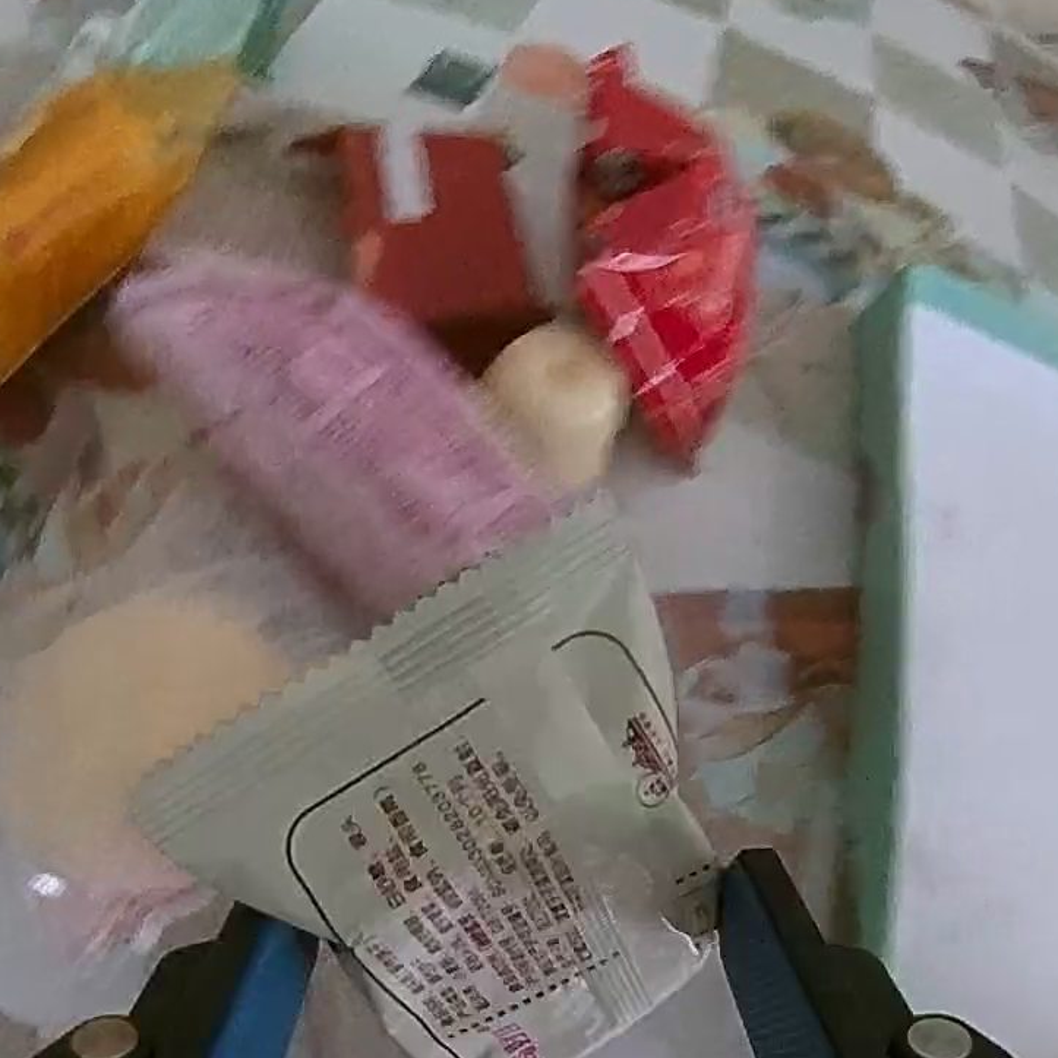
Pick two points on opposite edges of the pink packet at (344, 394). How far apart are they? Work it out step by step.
Physical size ≈ 4.1 cm
Edge pixels: (245, 485), (415, 330)
Size in pixels = sqrt((415 - 245)^2 + (485 - 330)^2) = 230 px
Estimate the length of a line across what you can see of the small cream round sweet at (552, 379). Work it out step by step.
Physical size ≈ 3.2 cm
Edge pixels: (523, 335), (608, 461)
Size in pixels = sqrt((608 - 523)^2 + (461 - 335)^2) = 152 px
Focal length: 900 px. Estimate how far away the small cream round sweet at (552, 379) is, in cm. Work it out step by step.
Distance from the camera = focal length * physical size / size in pixels = 900 * 3.2 / 152 = 18.9 cm
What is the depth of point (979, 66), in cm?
32.2
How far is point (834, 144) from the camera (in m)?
0.272
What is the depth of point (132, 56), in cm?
18.9
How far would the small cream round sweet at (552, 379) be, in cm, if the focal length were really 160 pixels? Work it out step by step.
Distance from the camera = focal length * physical size / size in pixels = 160 * 3.2 / 152 = 3.4 cm
